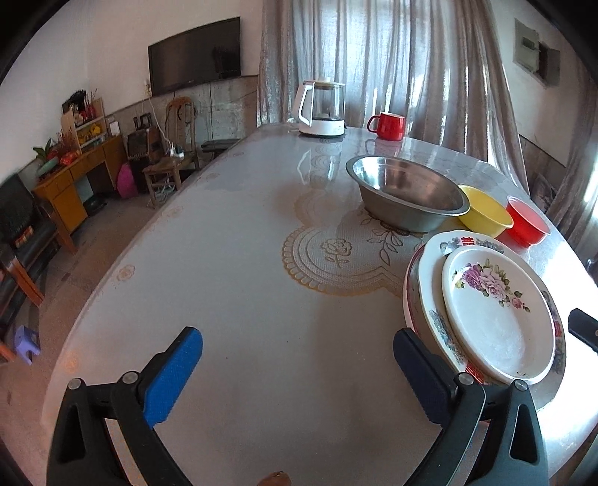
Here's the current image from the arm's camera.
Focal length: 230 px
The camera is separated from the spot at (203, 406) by 4.9 inches.
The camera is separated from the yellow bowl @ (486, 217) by 9.2 inches.
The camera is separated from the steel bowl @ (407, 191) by 12.0 inches.
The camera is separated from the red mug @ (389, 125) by 22.9 inches.
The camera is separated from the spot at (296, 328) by 6.7 inches.
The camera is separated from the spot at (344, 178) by 14.5 inches.
